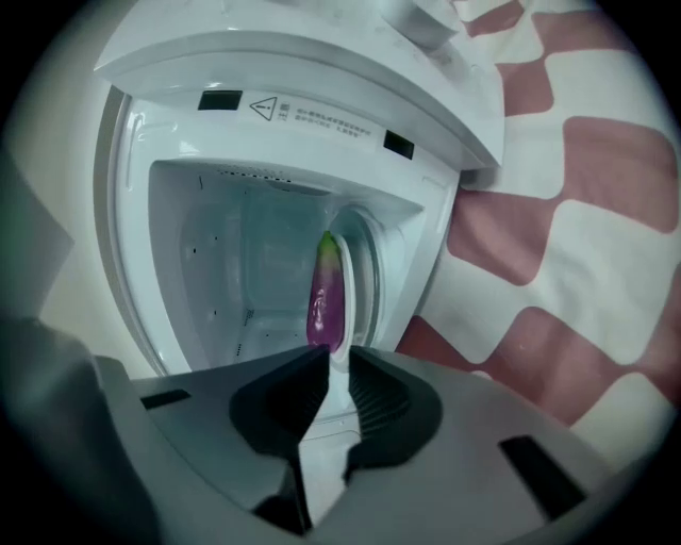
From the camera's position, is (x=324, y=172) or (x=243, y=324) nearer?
(x=324, y=172)

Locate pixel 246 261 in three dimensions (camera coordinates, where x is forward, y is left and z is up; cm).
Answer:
(31.7, 20.4, 1.7)

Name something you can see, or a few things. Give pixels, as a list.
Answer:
- open microwave [277, 64]
- eggplant [325, 303]

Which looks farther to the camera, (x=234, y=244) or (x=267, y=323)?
(x=267, y=323)

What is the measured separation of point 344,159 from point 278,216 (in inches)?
10.39

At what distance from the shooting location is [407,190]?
0.315 feet

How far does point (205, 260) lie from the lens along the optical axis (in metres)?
0.175

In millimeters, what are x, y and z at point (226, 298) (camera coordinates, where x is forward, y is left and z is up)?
(250, 206, -53)

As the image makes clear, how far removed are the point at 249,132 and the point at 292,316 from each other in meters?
0.379

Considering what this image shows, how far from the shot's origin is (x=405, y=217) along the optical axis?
0.415 ft

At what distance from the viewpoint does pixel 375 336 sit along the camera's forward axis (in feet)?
0.514

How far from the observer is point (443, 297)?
0.137 metres

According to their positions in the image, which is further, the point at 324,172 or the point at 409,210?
the point at 409,210

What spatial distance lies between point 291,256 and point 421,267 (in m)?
0.283

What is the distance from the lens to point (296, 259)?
35.1 centimetres

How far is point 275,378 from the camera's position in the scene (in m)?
0.061

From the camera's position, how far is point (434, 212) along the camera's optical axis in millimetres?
110

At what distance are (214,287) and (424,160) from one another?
0.288 m
